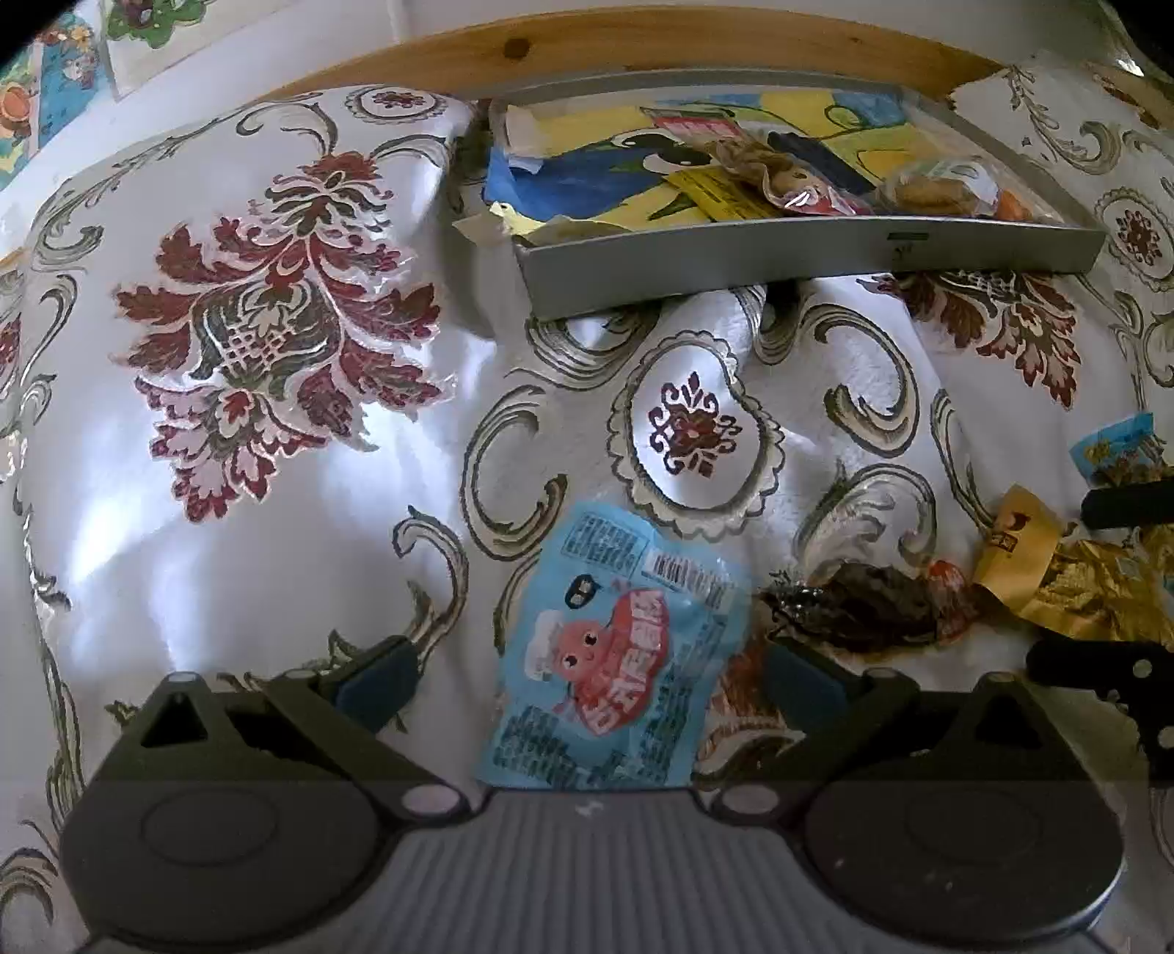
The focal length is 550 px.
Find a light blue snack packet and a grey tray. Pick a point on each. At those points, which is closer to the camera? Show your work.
Light blue snack packet: at (629, 627), depth ≈ 14.9 cm
Grey tray: at (580, 276), depth ≈ 19.7 cm
Comparison: 14.9 < 19.7
Closer: light blue snack packet
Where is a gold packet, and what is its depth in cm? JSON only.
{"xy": [1041, 581], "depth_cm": 14.0}
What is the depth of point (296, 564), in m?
0.15
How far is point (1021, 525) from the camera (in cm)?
15.5
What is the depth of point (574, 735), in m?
0.14
